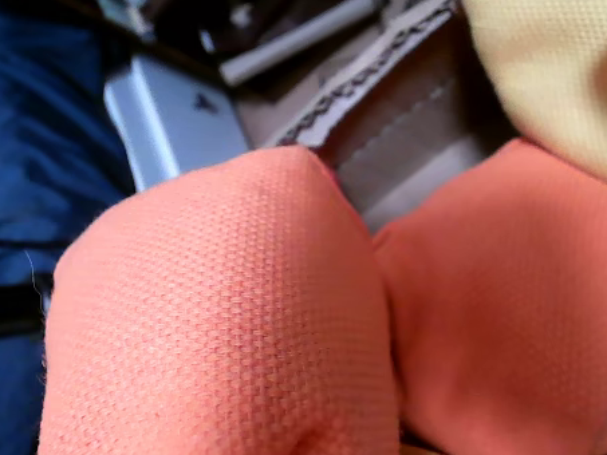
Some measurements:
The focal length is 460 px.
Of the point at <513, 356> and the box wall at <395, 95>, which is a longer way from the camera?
The box wall at <395, 95>

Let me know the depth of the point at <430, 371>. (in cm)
About 9.4 cm

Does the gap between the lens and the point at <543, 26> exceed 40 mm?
Yep

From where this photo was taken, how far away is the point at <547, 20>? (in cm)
About 9.0 cm

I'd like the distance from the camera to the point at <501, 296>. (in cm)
About 9.1 cm

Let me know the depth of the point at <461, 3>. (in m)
About 0.107 m

